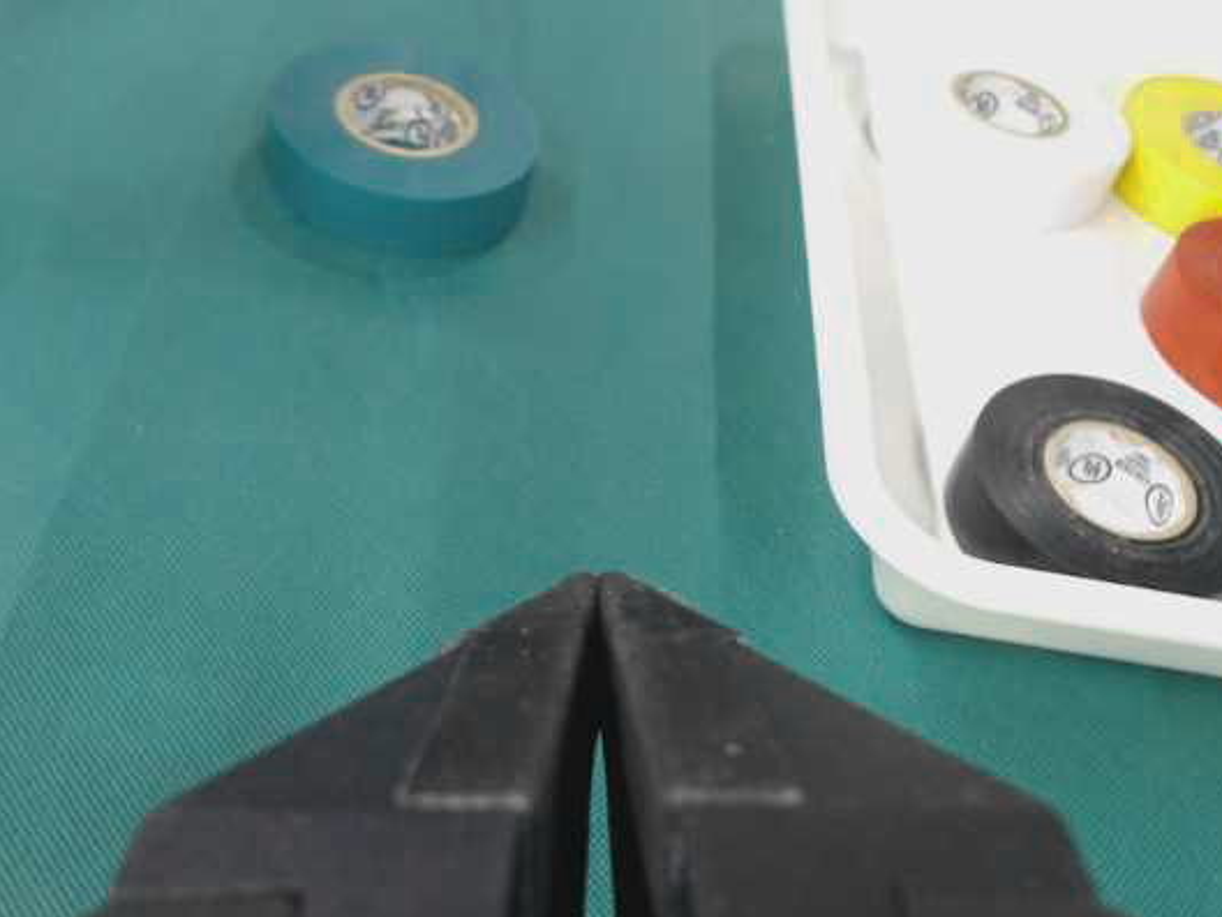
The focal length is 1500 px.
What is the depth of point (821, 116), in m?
0.390
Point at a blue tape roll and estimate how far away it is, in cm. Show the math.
Location: (370, 160)
Opposite edges: (268, 126), (532, 170)
Apparent size = sqrt((532 - 268)^2 + (170 - 126)^2) = 268 px
Physical size: about 6.7 cm
Depth = focal length * physical size / apparent size = 1500 * 6.7 / 268 = 37.5 cm
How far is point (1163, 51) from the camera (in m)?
0.536
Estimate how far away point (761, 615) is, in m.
0.328
